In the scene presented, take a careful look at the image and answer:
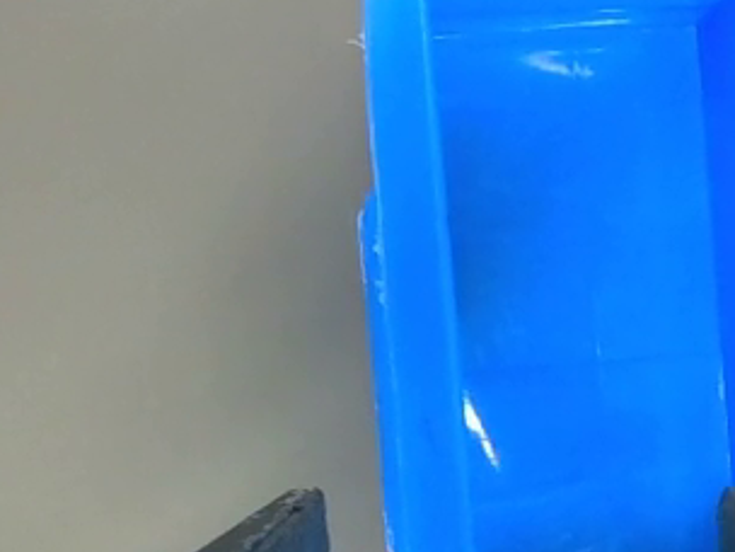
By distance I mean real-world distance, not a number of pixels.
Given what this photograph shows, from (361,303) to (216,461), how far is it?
0.183 ft

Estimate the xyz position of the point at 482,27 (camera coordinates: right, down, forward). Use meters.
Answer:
(0.031, -0.065, 0.255)

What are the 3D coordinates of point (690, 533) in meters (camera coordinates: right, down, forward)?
(0.088, 0.070, 0.243)

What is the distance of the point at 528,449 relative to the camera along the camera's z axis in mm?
247

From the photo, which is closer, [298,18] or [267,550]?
[267,550]

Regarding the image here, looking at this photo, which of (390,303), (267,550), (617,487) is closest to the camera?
(267,550)

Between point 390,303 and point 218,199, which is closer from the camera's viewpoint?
point 390,303

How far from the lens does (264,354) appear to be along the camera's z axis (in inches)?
10.00

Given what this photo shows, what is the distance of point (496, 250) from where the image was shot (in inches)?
9.95

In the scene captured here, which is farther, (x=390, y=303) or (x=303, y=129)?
(x=303, y=129)

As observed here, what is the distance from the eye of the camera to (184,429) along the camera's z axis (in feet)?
0.83

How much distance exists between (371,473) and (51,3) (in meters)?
0.14

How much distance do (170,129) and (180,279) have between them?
3.9cm

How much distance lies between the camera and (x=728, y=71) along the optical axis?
23.5 cm

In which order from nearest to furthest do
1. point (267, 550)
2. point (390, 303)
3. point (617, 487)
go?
point (267, 550) < point (390, 303) < point (617, 487)

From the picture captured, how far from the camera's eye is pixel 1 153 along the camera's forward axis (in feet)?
0.85

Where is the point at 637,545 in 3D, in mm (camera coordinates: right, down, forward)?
(73, 73, 243)

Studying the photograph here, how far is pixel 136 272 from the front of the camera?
0.26 metres

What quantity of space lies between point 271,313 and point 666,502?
117mm

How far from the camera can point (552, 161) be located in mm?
254

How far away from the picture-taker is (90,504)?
251mm

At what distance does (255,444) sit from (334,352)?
32mm

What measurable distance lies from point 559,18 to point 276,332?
0.363 feet
